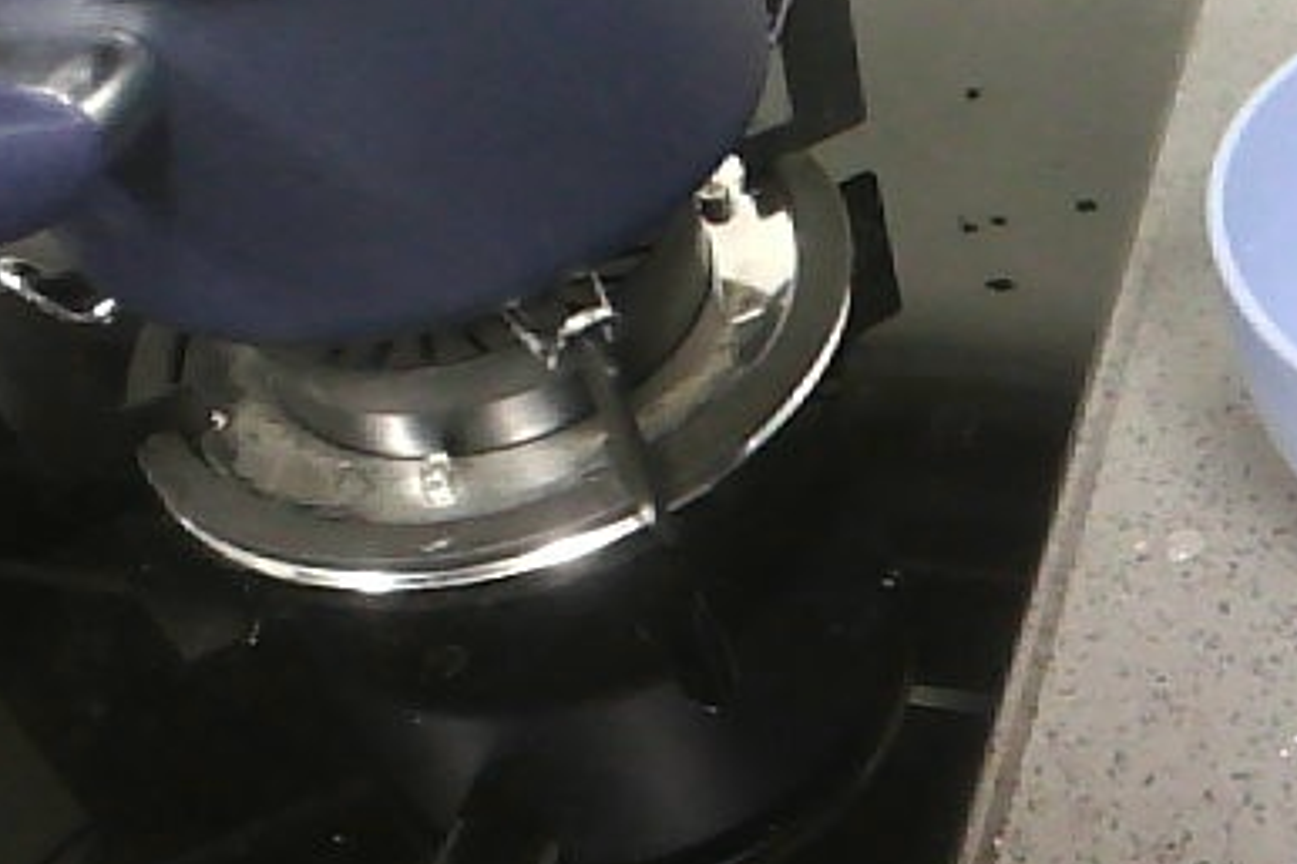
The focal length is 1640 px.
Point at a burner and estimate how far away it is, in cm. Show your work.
Position in the image: (455, 455)
Endpoints: (165, 506), (848, 305)
Size in pixels = sqrt((848 - 165)**2 + (506 - 305)**2) = 712 px
Actual size ~ 16.3 cm
Depth = focal length * actual size / size in pixels = 1640 * 16.3 / 712 = 37.5 cm
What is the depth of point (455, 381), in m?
0.356
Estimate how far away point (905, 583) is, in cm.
33.8
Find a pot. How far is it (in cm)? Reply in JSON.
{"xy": [344, 45], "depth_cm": 27.4}
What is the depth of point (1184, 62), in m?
0.461
